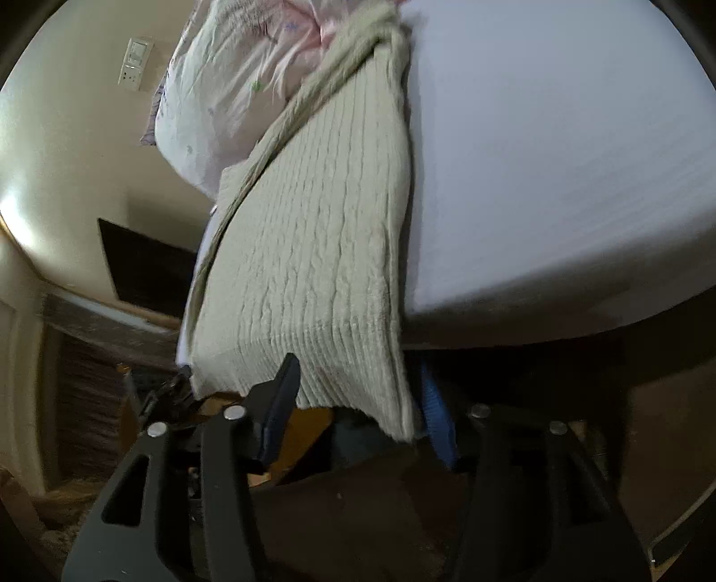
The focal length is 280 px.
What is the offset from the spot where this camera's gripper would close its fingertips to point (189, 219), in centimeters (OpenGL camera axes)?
(-72.1, 36.1, -86.7)

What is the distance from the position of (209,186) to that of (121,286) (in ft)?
2.465

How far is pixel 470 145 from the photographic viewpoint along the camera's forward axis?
3.52 inches

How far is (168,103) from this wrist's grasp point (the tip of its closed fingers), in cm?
68.6

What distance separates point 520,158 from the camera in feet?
0.233

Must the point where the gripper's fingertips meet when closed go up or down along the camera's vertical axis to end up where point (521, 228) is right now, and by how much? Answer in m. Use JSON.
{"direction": "up", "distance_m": 0.055}

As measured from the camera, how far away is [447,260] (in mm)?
86

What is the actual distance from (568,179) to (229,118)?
1.837ft

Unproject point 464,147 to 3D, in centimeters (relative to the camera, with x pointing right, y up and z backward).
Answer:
(4.2, 5.8, -9.1)

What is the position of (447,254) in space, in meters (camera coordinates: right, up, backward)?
(0.029, 0.013, -0.087)

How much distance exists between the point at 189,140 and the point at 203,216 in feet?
1.922

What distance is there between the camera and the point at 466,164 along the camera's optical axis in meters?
0.089

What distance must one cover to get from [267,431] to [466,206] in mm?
96

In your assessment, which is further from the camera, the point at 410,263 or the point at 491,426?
the point at 410,263

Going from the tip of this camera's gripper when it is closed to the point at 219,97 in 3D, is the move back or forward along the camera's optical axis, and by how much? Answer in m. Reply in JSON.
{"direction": "forward", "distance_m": 0.243}

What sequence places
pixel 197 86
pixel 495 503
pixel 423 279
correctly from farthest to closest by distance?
pixel 197 86 → pixel 423 279 → pixel 495 503

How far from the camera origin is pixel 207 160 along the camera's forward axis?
1.647ft

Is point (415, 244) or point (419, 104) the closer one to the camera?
point (415, 244)

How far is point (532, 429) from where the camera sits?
0.201 feet

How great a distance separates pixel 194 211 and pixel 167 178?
8.01 inches

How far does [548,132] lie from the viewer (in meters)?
0.063

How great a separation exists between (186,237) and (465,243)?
136.0 cm

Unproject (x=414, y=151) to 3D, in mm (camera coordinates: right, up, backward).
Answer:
(27, 67, -115)

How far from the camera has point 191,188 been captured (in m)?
0.835

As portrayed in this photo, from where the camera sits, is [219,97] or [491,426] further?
[219,97]

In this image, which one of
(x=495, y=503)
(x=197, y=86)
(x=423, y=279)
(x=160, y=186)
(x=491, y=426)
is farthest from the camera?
(x=160, y=186)

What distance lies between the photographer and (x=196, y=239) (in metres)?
1.134
